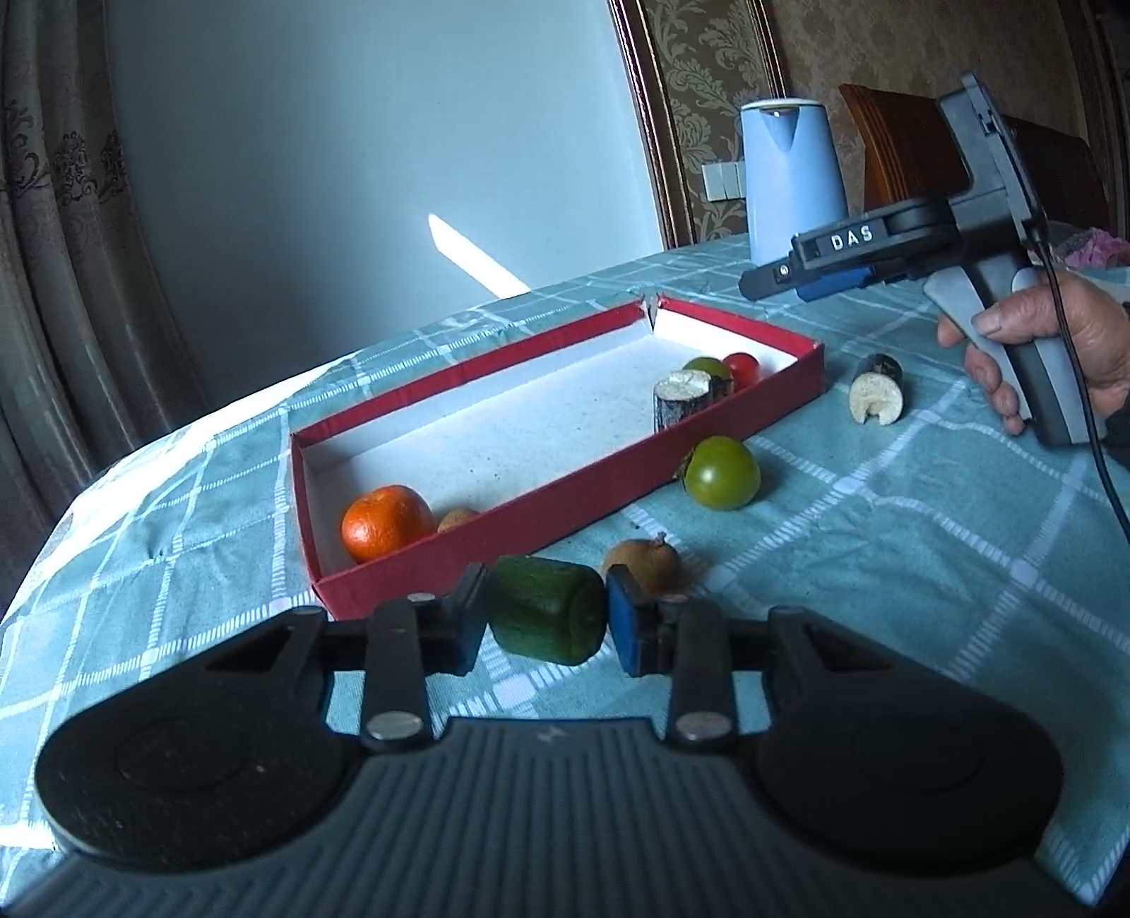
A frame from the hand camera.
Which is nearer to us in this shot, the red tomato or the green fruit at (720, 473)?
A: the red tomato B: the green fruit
B
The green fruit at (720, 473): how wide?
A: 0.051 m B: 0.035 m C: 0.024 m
B
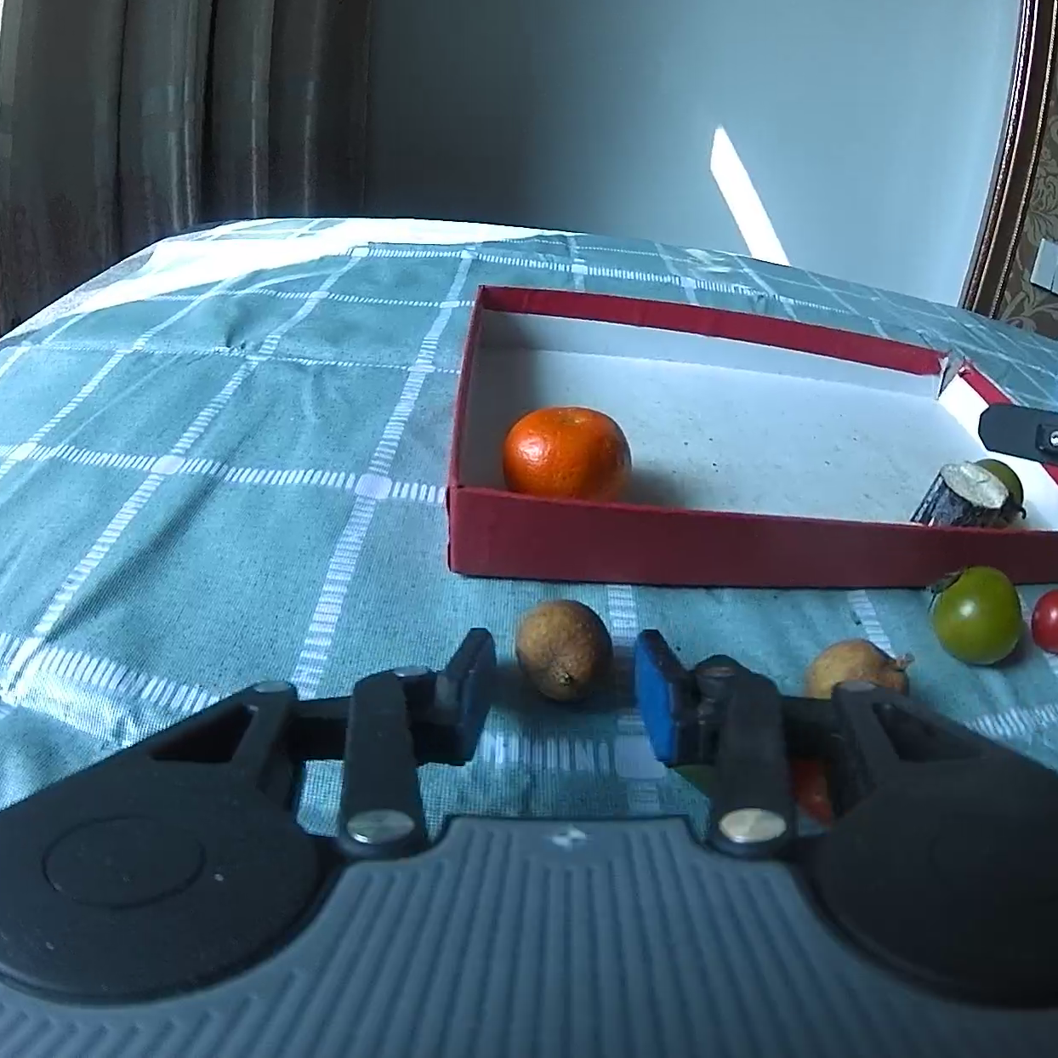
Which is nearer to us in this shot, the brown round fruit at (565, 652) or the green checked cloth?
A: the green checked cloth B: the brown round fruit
B
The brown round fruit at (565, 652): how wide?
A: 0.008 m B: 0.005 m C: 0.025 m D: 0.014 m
C
